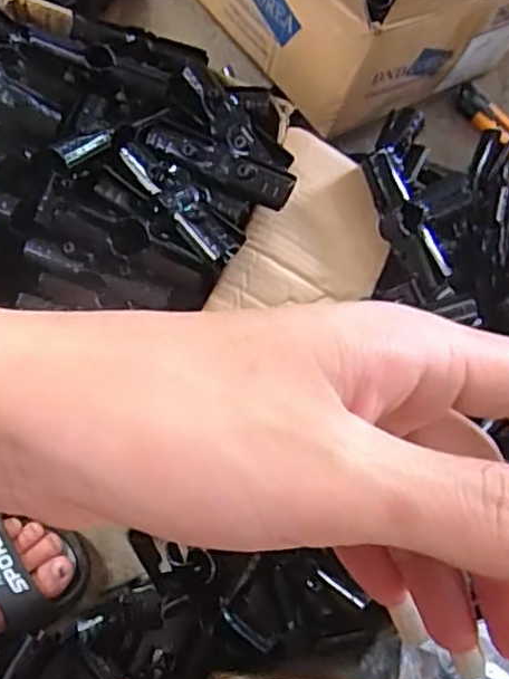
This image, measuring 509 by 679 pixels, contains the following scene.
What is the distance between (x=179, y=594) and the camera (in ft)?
1.997

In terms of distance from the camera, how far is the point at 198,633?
603 millimetres

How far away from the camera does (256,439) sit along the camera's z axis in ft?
0.403

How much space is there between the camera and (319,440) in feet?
0.405

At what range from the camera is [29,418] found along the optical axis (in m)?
0.129

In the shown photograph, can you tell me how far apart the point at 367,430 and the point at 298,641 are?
1.818 ft

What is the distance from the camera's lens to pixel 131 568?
0.634 meters

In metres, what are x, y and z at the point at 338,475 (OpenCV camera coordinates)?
(0.014, 0.024, 0.121)

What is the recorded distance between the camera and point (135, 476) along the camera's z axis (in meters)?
0.123

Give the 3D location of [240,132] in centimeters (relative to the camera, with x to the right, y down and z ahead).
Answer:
(-1.7, -18.4, 62.0)

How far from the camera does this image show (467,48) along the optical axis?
0.774m

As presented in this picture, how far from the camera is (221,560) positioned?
63.5 centimetres

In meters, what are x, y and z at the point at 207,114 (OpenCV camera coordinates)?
(-0.047, -0.200, 0.617)
